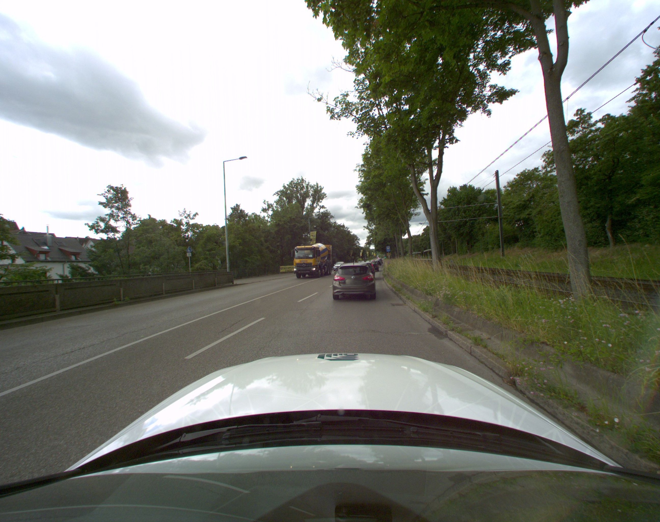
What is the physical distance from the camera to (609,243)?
1766 centimetres

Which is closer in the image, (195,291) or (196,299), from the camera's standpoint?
(196,299)

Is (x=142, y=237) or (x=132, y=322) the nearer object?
(x=132, y=322)

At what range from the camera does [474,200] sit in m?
41.9

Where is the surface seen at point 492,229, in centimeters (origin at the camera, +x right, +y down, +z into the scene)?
(2290, -426, 3579)

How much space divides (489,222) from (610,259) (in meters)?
28.3

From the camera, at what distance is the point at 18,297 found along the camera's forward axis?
22.7ft

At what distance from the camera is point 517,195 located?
1283 inches

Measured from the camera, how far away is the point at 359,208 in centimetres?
2354

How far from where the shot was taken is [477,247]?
41408 millimetres

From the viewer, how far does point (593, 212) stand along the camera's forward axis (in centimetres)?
1754

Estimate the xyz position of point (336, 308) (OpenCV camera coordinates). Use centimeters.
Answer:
(7, 161, 832)

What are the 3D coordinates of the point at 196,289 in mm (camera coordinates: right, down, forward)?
(-8033, 1713, 14385)

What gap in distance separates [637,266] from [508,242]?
74.0 feet

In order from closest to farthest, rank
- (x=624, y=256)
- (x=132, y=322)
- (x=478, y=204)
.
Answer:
(x=132, y=322)
(x=624, y=256)
(x=478, y=204)

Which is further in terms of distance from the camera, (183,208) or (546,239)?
(183,208)

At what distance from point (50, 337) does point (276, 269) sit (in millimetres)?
35328

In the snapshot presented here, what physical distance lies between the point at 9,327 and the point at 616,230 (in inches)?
1199

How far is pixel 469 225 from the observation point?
40.4m

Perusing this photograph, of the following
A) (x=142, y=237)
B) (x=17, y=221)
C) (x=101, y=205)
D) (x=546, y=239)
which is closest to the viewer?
(x=17, y=221)

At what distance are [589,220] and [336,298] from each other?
21.5 metres

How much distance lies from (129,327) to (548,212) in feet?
102

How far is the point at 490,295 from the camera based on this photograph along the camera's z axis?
4.49 meters
